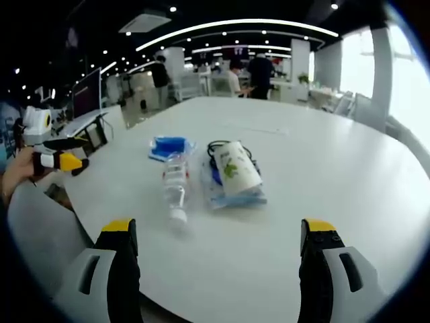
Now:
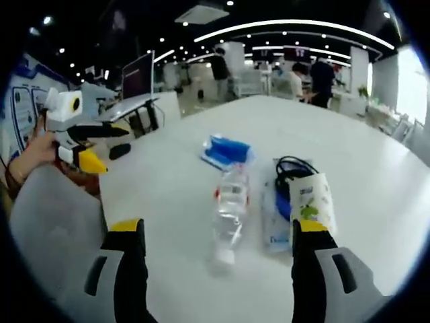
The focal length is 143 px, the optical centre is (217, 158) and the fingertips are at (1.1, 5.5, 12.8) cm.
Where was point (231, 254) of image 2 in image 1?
[182, 213]
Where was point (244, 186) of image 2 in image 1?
[183, 165]
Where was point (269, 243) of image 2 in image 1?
[210, 203]
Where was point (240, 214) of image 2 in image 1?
[182, 184]
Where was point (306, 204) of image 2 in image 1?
[226, 164]
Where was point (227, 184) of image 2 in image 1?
[170, 166]
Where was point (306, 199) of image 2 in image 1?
[225, 160]
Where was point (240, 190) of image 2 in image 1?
[181, 168]
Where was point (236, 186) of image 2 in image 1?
[177, 166]
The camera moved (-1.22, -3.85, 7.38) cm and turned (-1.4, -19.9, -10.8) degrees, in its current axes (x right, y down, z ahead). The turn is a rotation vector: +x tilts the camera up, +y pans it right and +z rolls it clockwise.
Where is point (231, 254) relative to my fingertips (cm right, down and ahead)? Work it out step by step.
Same point in image 1: (182, 213)
Lens distortion: too large to triangulate
Depth by eye: about 14.8 cm
Right of the camera: about 1.7 cm
Down from the camera: about 11.9 cm
From the fingertips = (right, down, depth) - fingertips = (1.7, 11.9, 14.8) - (1.1, 5.5, 12.8) = (0.6, 6.4, 2.0) cm
Between the fingers? no
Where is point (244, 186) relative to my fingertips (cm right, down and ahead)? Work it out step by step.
Same point in image 1: (183, 165)
Lens distortion: small
Without the rotation = (183, 165) rotated by (1.4, 19.9, 10.8) degrees = (233, 160)
Shift in y = 160 - 186 = -26 px
Pixels from centre = 160 - 158 = 2 px
Depth = (focal length * move down - pixels from centre * move ahead) / shift = (143 * (-3.85) - 2 * 7.38) / (-26) = (-550.55 - 14.76) / (-26) = -565.31 / (-26) = 21.7 cm
Right of the camera = (x - centre x) * depth / focal length = (244 - 217) * 21.7 / 143 = 4.1 cm
Down from the camera = (y - centre y) * depth / focal length = (186 - 158) * 21.7 / 143 = 4.2 cm
From the fingertips = (right, down, depth) - fingertips = (4.1, 4.2, 21.7) - (1.1, 5.5, 12.8) = (3.0, -1.3, 8.9) cm
Between the fingers? no
